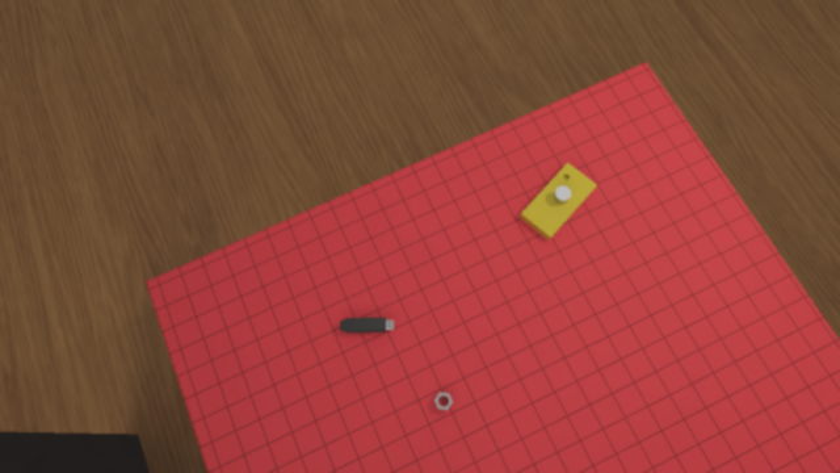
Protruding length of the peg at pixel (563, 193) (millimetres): 11 millimeters
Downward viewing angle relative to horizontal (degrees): 71°
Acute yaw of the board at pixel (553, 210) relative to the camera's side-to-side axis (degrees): 48°
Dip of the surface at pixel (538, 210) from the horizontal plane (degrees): 0°
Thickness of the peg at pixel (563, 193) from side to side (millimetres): 13 millimeters
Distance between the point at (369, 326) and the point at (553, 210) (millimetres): 190 millimeters
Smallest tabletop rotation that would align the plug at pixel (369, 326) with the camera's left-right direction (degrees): 1°
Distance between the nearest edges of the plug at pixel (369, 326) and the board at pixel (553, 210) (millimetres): 146 millimeters
